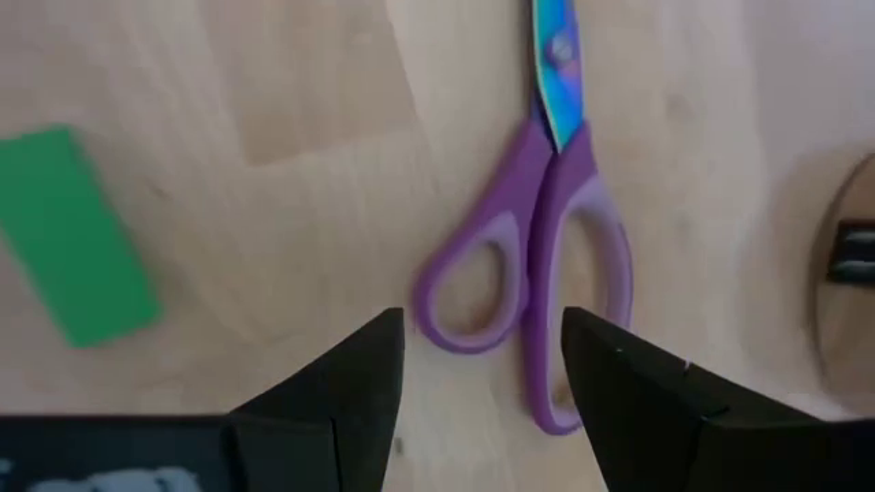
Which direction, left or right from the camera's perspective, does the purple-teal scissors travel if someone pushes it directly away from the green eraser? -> right
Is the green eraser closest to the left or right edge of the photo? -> left
